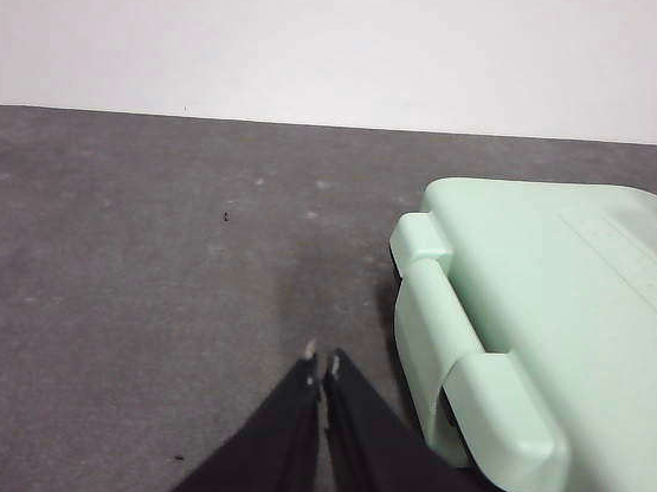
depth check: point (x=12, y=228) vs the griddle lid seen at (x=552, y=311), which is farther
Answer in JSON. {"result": "point (x=12, y=228)"}
